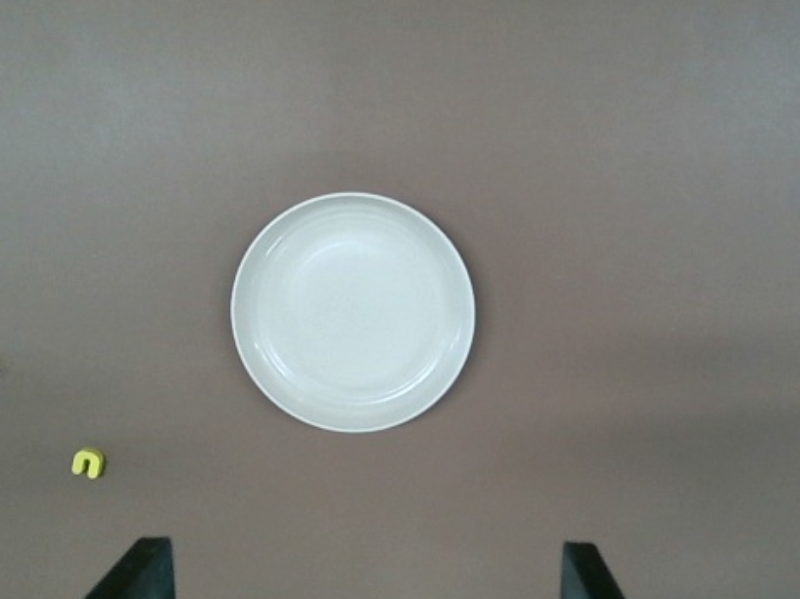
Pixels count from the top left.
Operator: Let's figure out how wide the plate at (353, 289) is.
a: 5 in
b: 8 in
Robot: b
